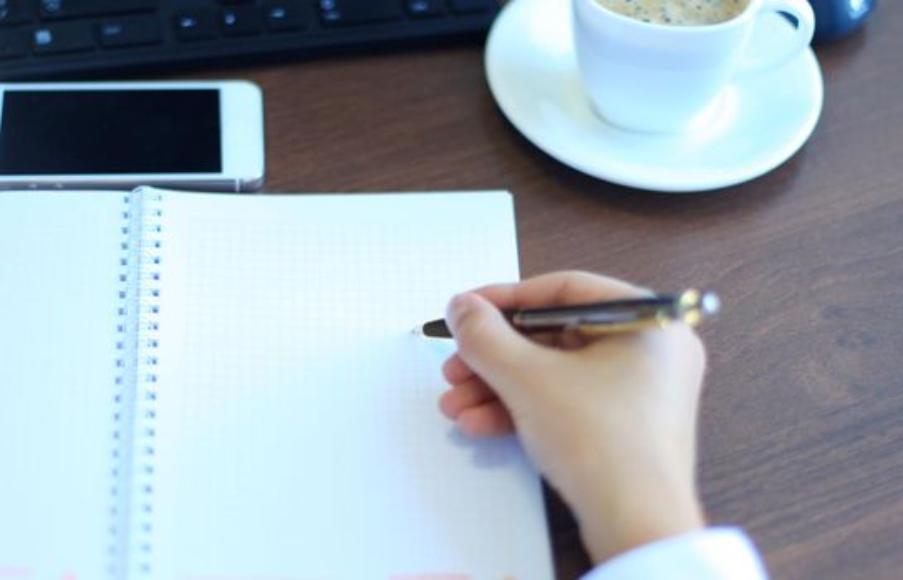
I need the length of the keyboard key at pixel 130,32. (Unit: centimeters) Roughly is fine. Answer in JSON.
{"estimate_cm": 3}

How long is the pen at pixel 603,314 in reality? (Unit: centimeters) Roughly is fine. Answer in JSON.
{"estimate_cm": 12}

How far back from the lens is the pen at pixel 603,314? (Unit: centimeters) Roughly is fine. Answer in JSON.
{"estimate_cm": 66}

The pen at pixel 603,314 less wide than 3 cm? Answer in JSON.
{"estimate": true}

